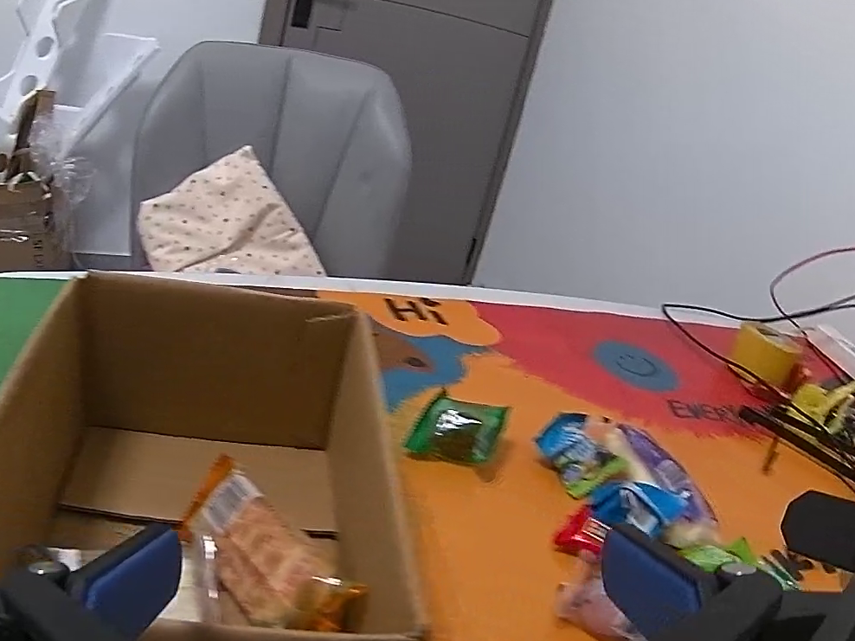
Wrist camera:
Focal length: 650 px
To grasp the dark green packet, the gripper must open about 5 centimetres.
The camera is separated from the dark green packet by 40 centimetres.
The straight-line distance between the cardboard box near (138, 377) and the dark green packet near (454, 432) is 19 centimetres.
